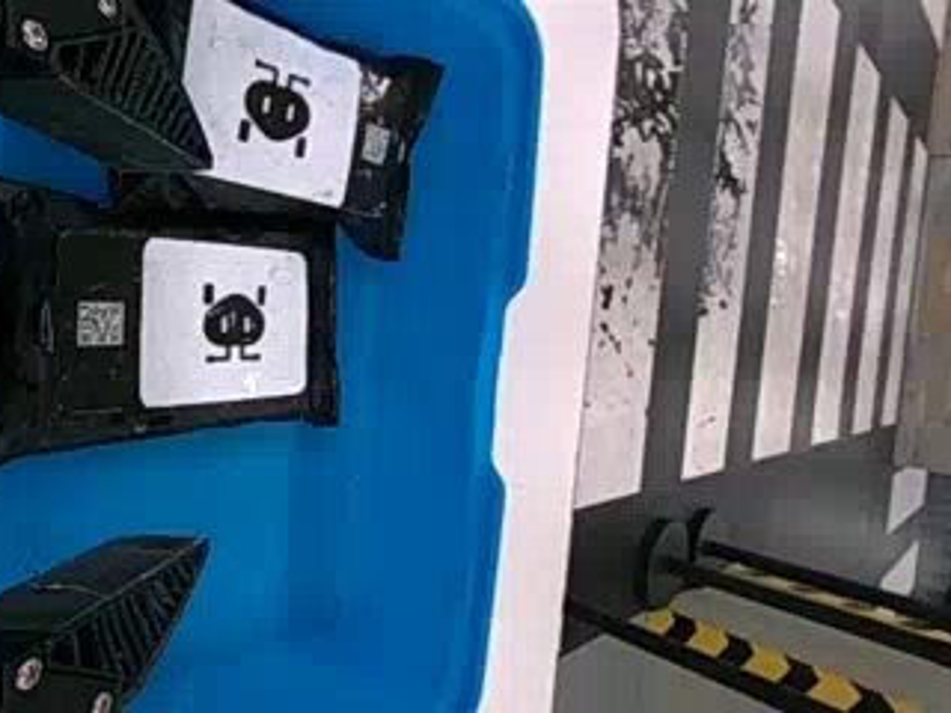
In the robot's view, is the white label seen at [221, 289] narrower than 4.4 centimetres? True or false? False
what move in the camera's directions, left/right, up/down and forward/back, gets the white label seen at [221, 289] to where the black packet seen at [147, 331] is? 1.9 centimetres left, 1.6 centimetres down and 1.8 centimetres back
